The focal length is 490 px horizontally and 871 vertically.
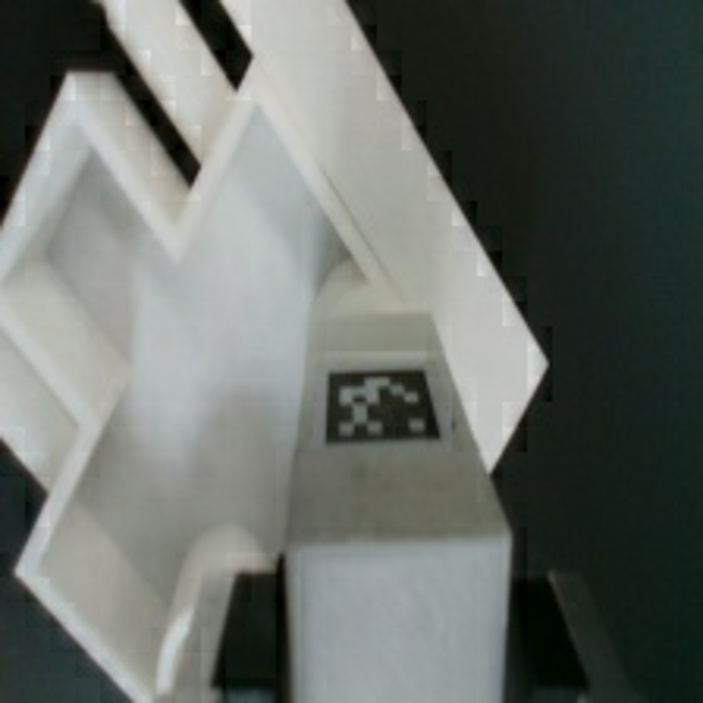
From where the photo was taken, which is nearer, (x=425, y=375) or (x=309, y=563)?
(x=309, y=563)

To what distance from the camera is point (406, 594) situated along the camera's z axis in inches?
2.65

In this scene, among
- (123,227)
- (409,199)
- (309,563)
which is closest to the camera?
(309,563)

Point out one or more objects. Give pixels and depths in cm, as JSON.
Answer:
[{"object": "bar", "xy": [393, 503], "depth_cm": 7.1}]

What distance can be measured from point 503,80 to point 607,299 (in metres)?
0.06

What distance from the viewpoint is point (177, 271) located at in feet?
0.51

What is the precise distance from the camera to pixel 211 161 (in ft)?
0.41

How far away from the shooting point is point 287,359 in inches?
6.38

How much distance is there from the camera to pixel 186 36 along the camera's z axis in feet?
0.43

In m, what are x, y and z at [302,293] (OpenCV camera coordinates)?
(-0.017, -0.010, 0.159)

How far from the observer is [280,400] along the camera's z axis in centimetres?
16.4

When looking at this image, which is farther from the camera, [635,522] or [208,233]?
[635,522]

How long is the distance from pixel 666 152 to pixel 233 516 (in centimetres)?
16.1

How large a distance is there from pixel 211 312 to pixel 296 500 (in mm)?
96

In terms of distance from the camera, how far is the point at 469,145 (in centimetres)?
15.9

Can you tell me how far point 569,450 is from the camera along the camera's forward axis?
18.0 centimetres

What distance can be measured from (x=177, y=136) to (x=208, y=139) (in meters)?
0.02

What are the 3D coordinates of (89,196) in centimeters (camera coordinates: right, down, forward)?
(-8.0, -2.5, 14.9)
